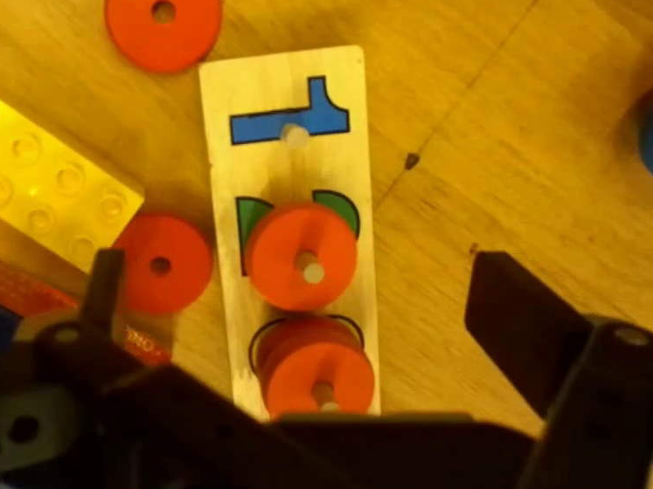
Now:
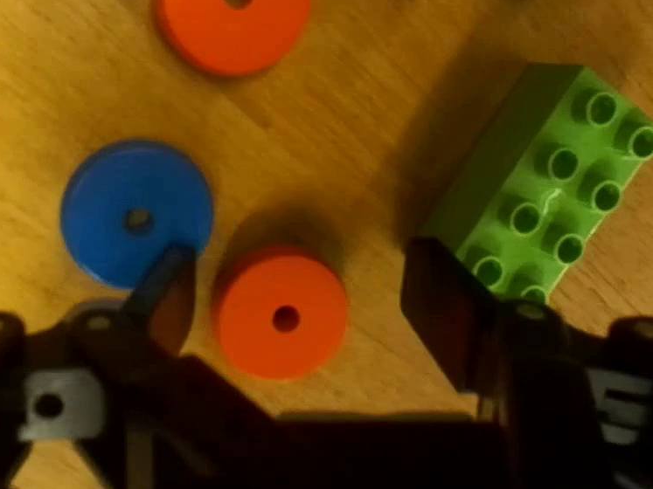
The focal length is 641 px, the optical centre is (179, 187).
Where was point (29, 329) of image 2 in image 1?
[547, 262]
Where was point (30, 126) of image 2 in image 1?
[559, 120]
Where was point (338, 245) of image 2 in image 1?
out of view
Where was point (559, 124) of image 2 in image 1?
out of view
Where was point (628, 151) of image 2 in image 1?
out of view
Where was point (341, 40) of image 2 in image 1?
out of view
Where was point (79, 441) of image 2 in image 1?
on the gripper
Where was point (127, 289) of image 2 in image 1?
on the gripper
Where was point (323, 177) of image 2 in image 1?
out of view
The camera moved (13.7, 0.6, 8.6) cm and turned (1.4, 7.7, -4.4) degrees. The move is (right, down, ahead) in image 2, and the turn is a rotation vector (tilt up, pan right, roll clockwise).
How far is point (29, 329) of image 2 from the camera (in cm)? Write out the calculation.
In image 1: (547, 262)
Lens distortion: small
Without the rotation = (547, 262) rotated by (-1.4, -7.7, 4.4) degrees = (434, 296)
Disparity in x = 434 - 29 = 405 px
Pixels from centre = 434 - 179 = 255 px
Depth = (focal length * move right - pixels from centre * move ahead) / disparity = (641 * 13.7 - 255 * 8.6) / 405 = (8781.7 - 2193) / 405 = 6588.7 / 405 = 16.3 cm
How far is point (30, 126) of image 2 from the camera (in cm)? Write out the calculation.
In image 1: (559, 120)
Lens distortion: small
Without the rotation = (559, 120) rotated by (-1.4, -7.7, 4.4) degrees = (453, 164)
Disparity in x = 453 - 30 = 423 px
Pixels from centre = 453 - 179 = 274 px
Depth = (focal length * move right - pixels from centre * move ahead) / disparity = (641 * 13.7 - 274 * 8.6) / 423 = (8781.7 - 2356.4) / 423 = 6425.3 / 423 = 15.2 cm
